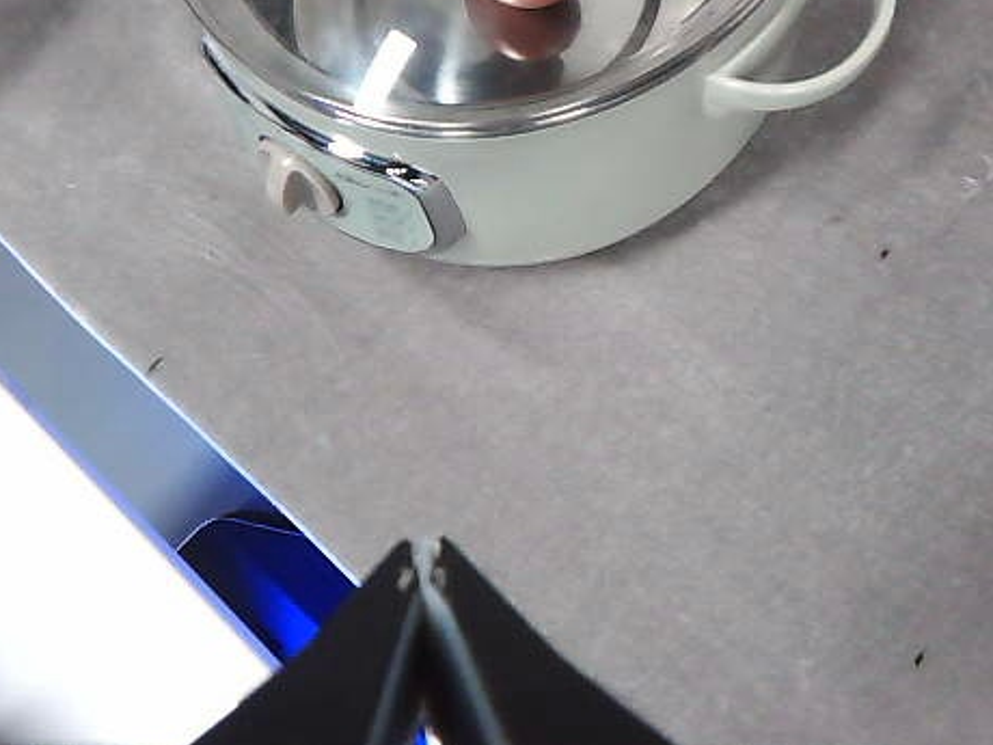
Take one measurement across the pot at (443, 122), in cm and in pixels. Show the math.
Real size ≈ 22.5 cm
Edges: (212, 63), (868, 63)
Size in the image = 868 - 212 = 656 px
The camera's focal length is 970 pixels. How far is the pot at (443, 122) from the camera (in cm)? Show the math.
Depth = focal length · real size / size in the image = 970 · 22.5 / 656 = 33.3 cm
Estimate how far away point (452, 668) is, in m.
0.100
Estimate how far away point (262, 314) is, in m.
0.459
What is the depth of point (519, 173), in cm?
33.8
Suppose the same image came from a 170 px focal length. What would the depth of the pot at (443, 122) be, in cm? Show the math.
Depth = focal length · real size / size in the image = 170 · 22.5 / 656 = 5.8 cm
